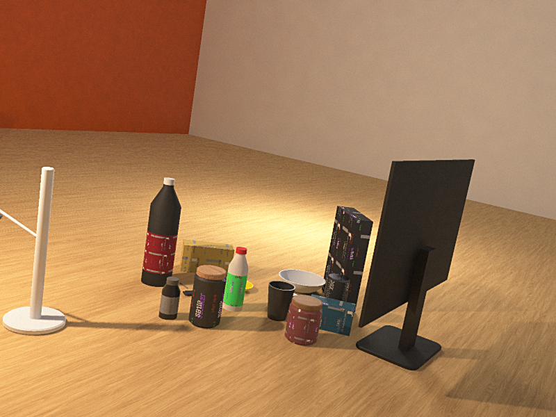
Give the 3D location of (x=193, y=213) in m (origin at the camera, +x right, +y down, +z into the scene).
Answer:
(-0.382, 0.024, 2.674)

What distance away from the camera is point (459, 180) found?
1.629m

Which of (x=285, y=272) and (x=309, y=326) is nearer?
(x=309, y=326)

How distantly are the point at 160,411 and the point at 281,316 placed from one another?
0.563 meters

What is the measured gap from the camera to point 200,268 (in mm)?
1476

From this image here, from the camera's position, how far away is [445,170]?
1.505 meters

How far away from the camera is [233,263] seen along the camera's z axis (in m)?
1.599

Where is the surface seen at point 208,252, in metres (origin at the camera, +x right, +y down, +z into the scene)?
(-0.221, 0.140, 1.873)

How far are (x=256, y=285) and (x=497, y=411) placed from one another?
805mm

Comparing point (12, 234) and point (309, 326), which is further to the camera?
point (12, 234)

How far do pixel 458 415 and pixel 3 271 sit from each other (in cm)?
122.6

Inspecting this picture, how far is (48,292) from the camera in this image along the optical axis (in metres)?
1.537

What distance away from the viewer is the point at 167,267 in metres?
1.704

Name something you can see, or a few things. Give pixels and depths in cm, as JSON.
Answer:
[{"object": "monitor", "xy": [410, 254], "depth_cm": 143.5}, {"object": "bottle", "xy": [169, 299], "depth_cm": 147.9}, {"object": "box", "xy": [349, 248], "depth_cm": 172.3}, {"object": "bowl", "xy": [303, 280], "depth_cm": 194.3}]

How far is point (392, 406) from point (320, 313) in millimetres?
306

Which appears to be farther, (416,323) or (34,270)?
(416,323)

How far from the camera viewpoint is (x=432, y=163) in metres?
1.407

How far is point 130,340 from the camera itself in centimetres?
134.7
